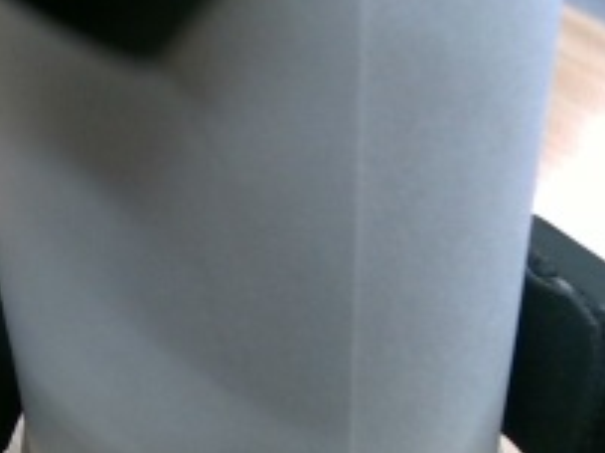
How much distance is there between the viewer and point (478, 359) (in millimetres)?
68

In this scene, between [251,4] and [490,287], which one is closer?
[251,4]

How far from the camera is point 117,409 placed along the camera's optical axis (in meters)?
0.061

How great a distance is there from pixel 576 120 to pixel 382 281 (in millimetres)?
310

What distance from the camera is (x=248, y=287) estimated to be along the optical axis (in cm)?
5.2

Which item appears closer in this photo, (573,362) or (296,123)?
(296,123)

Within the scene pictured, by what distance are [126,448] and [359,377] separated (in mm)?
24

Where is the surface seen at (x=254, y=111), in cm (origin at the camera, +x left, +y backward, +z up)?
(0.3, -4.5, 0.8)

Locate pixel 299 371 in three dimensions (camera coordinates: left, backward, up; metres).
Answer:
(0.000, -0.057, -0.012)

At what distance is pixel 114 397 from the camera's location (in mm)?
60

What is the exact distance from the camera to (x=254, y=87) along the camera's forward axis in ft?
0.146

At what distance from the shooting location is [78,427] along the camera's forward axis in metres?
0.065

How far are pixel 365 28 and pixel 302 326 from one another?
2.4 centimetres

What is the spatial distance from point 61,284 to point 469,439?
0.152 feet

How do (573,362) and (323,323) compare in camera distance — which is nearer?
(323,323)

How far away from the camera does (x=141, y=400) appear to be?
2.33 inches

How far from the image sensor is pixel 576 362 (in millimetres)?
76

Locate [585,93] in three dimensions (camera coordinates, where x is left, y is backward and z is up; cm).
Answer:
(-14.4, -36.1, 6.9)

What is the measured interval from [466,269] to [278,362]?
0.060 feet

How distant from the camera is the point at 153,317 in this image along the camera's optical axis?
5.4 centimetres

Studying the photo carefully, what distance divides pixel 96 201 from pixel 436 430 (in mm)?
41
